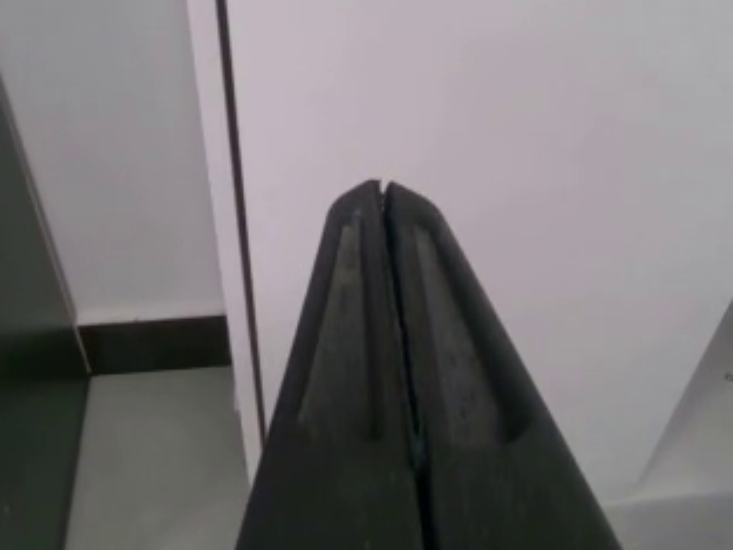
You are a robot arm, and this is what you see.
1. quick q: the surface at (574, 338) under 1 meter from the cam?
yes
2. What's the distance from my viewpoint to the surface at (570, 176)? In m, please.
The depth of the surface at (570, 176) is 0.362 meters.
3. Checking: how far is the surface at (31, 473) from my camera right now? In m, please.
The range from the camera to the surface at (31, 473) is 0.598 meters.
4. Tell me the distance between the surface at (36, 401) and the surface at (574, 338). In m, please.
The 3D distance between the surface at (36, 401) and the surface at (574, 338) comes to 0.435 meters.
